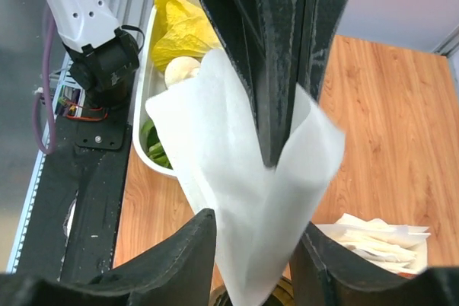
Q: At which pixel can you see a coffee filter, and how far away, in mm?
A: (240, 174), 127 millimeters
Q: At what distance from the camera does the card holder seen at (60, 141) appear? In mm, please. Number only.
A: Not found
